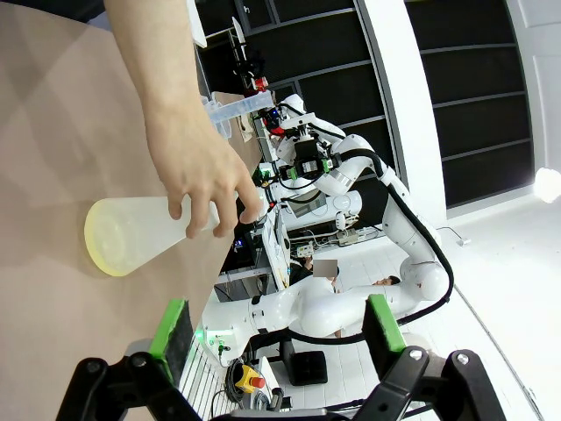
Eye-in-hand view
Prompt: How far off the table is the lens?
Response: 0.279 meters

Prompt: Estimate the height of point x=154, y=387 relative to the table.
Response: 0.218 meters

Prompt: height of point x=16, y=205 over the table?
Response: 0.000 meters

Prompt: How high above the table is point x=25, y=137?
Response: 0.000 meters

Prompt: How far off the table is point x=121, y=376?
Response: 0.203 meters

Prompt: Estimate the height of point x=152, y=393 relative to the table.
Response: 0.219 meters

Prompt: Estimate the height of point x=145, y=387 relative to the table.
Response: 0.215 meters

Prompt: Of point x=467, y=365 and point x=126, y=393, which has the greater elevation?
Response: point x=467, y=365

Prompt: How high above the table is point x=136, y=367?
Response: 0.210 meters

